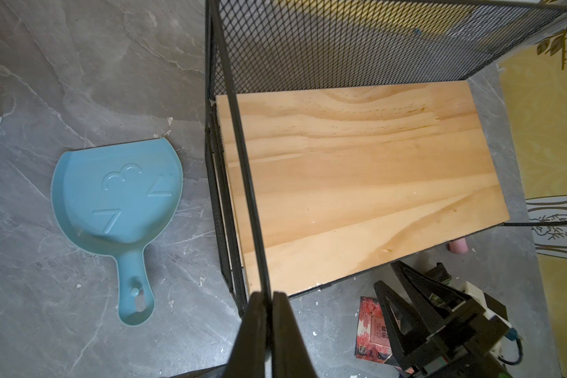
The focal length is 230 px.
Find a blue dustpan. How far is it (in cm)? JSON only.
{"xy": [116, 185], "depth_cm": 29.1}
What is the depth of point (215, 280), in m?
0.307
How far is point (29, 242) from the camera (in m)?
0.262
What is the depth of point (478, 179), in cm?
23.3
